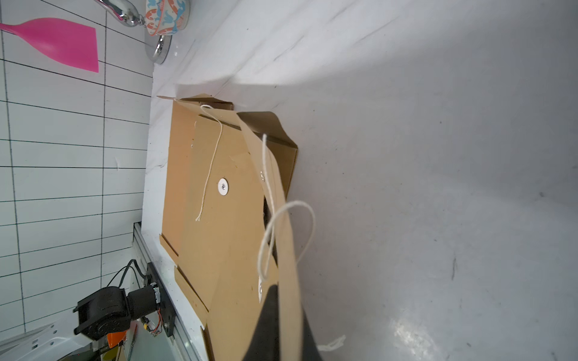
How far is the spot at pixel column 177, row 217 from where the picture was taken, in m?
Maybe 0.443 metres.
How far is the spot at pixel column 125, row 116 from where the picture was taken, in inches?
It's 24.3 inches away.
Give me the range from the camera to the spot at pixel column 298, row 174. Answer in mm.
Maybe 217 millimetres.
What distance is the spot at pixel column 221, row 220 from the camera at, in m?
0.317 metres or so.
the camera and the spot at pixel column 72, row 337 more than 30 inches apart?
No.
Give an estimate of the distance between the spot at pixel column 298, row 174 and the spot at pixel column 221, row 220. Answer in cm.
16.3 centimetres
